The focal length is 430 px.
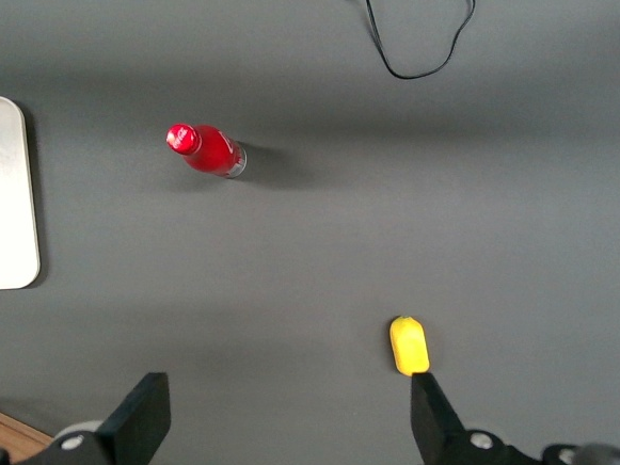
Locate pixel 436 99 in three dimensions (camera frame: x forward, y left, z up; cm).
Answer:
(59.3, -17.7, 18.6)

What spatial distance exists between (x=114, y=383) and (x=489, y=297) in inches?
22.34

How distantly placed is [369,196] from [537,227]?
0.801ft

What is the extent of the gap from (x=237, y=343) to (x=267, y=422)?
0.130 meters

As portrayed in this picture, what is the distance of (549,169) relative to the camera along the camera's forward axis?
60.0 cm

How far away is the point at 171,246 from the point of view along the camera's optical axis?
614 mm

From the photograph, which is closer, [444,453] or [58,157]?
[444,453]

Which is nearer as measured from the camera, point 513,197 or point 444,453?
point 444,453

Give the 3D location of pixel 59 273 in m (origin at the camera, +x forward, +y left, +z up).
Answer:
(0.619, 0.363, -0.060)

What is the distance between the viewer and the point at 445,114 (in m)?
0.595

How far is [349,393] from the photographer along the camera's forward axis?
0.629 metres

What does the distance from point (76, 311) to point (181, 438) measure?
0.248 m

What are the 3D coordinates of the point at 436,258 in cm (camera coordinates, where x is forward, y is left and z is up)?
(61.1, -18.4, -3.8)

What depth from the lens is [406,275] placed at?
613mm

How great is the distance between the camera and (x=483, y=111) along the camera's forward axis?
0.594 meters

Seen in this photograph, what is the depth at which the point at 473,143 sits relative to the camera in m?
0.597

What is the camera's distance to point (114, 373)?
633 millimetres

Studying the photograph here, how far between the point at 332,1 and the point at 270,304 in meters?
0.433

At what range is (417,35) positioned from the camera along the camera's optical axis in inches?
23.05

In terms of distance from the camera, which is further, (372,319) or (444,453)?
(372,319)

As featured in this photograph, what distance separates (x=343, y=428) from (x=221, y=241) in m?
0.334
